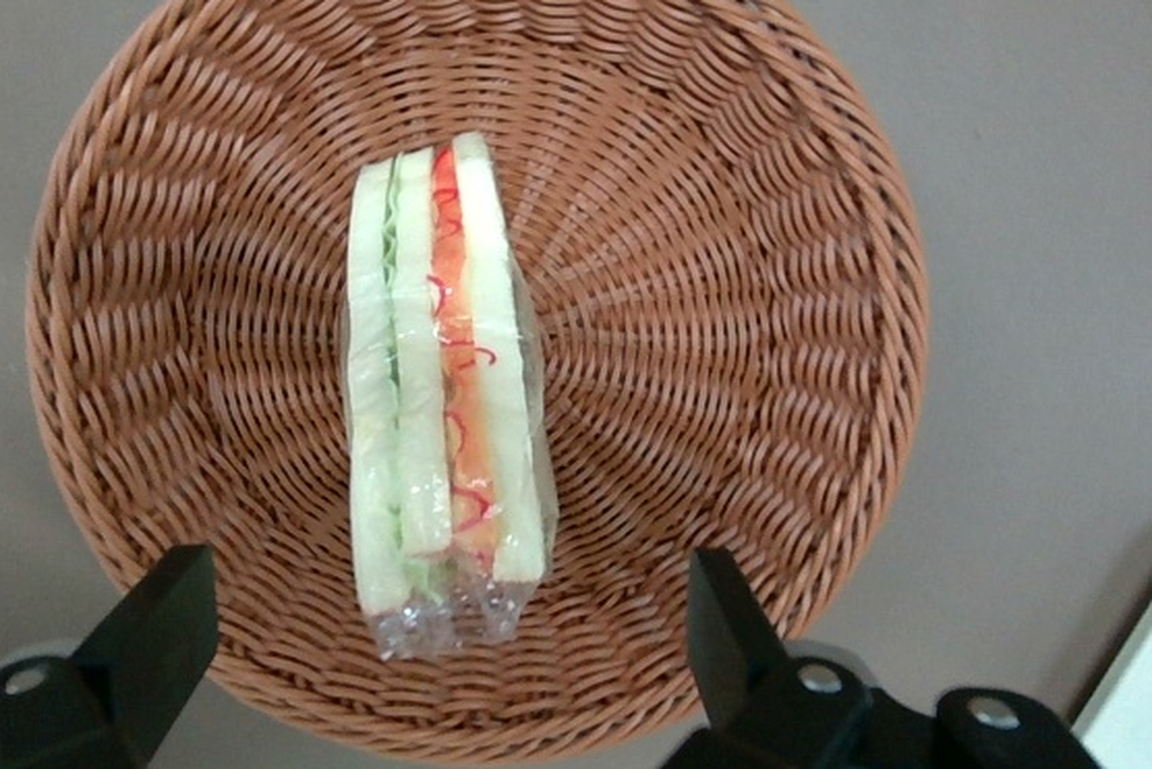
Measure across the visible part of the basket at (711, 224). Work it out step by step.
Real size ~ 28.8 cm
Opposite edges: (27, 322), (925, 322)
Apparent size = 925 - 27 = 898 px
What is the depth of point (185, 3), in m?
0.241
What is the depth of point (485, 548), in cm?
19.5
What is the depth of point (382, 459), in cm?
20.7
